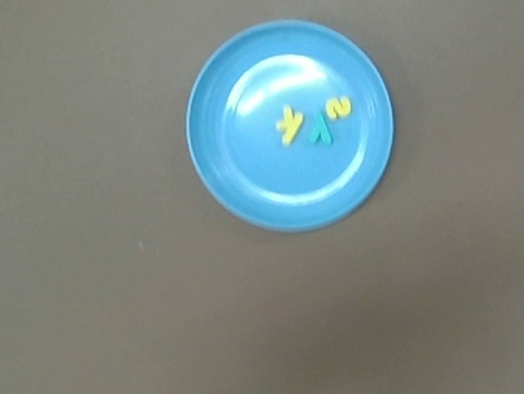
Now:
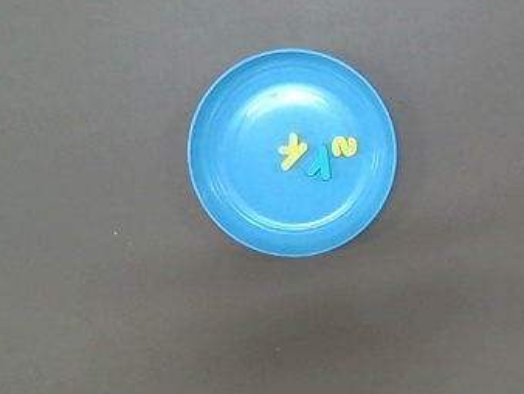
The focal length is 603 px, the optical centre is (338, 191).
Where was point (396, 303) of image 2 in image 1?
[426, 249]
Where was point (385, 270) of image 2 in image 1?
[407, 220]
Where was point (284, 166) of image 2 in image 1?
[285, 140]
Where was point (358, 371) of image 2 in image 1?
[406, 325]
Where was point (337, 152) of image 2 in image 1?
[333, 115]
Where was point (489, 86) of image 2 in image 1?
[465, 14]
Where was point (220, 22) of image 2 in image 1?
[192, 17]
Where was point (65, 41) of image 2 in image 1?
[52, 71]
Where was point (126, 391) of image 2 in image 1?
out of view
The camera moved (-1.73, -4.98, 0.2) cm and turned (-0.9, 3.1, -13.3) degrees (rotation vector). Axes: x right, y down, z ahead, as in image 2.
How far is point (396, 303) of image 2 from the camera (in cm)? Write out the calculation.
Match in image 1: (426, 249)
Lens distortion: small
With the camera's turn undone = (426, 249) rotated by (0.9, -3.1, 13.3) degrees = (379, 254)
Shift in y = 254 − 303 = -49 px
Pixels from centre = 254 − 191 = 63 px
Depth = (focal length × move down − pixels from centre × move ahead) ÷ shift = (603 × (-4.98) − 63 × 0.2) ÷ (-49) = (-3002.94 − 12.6) ÷ (-49) = -3015.54 ÷ (-49) = 61.5 cm
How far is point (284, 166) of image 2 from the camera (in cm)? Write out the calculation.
Match in image 1: (285, 140)
Lens distortion: small
With the camera's turn undone = (285, 140) rotated by (0.9, -3.1, 13.3) degrees = (267, 116)
Shift in y = 116 − 166 = -50 px
Pixels from centre = 116 − 191 = -75 px
Depth = (focal length × move down − pixels from centre × move ahead) ÷ shift = (603 × (-4.98) − (-75) × 0.2) ÷ (-50) = (-3002.94 − (-15)) ÷ (-50) = -2987.94 ÷ (-50) = 59.8 cm
